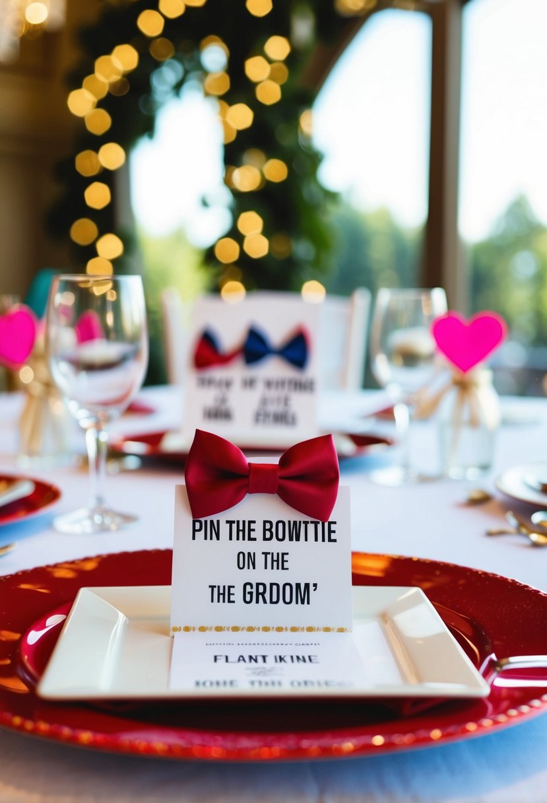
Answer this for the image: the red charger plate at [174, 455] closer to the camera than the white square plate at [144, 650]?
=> No
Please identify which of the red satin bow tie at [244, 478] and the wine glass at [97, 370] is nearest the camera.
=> red satin bow tie
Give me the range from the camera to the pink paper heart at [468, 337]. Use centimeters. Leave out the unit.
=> 127.2
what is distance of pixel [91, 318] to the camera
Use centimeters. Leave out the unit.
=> 105.9
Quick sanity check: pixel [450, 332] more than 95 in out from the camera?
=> No
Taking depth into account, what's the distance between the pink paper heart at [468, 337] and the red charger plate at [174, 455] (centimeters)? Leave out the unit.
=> 31.3
